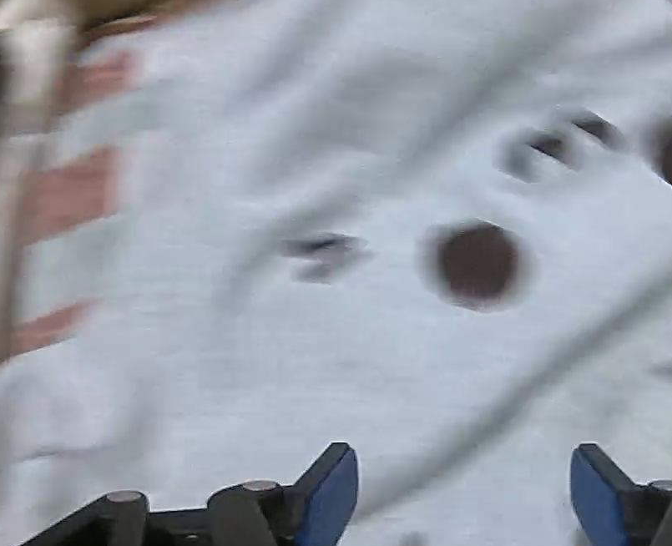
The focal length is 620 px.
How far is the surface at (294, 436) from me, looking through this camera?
285 millimeters.
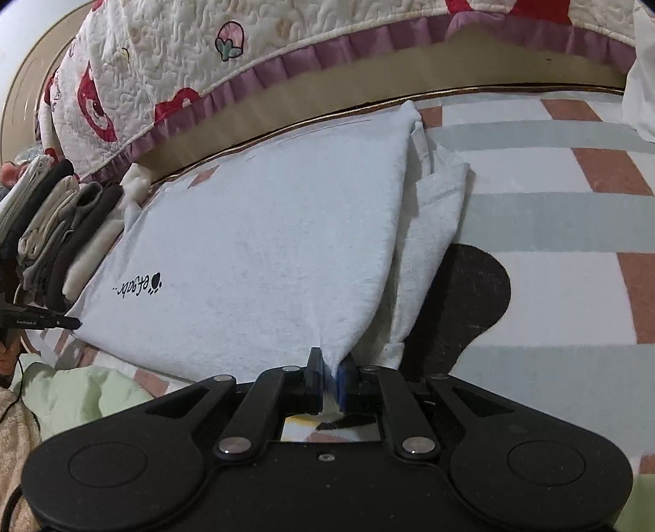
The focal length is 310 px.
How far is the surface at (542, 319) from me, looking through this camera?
146 millimeters.
